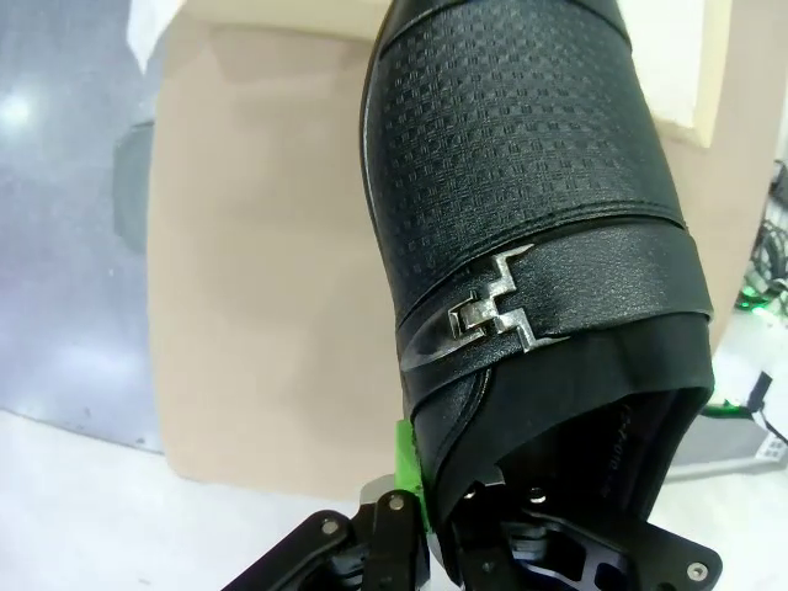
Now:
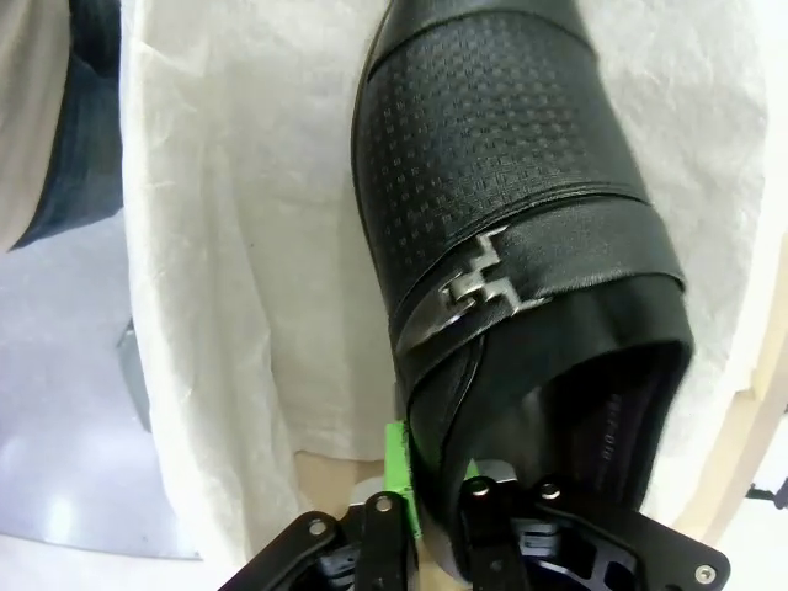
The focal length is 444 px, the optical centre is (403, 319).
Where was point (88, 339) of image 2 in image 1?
[89, 182]
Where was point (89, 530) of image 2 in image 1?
[39, 394]
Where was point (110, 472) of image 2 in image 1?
[73, 328]
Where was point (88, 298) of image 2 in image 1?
[100, 142]
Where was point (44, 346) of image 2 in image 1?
[46, 186]
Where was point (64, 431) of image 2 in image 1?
[41, 278]
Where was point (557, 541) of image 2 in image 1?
on the gripper
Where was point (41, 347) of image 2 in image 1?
[43, 187]
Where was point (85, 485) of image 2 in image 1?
[46, 341]
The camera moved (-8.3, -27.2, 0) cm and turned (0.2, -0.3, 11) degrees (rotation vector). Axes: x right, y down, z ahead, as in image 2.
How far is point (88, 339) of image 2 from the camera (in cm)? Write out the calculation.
Same point in image 1: (89, 182)
Lens distortion: too large to triangulate
Depth ≈ 104.5 cm
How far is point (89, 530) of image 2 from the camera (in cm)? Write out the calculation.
Same point in image 1: (39, 394)
Lens distortion: too large to triangulate
Depth ≈ 130.6 cm
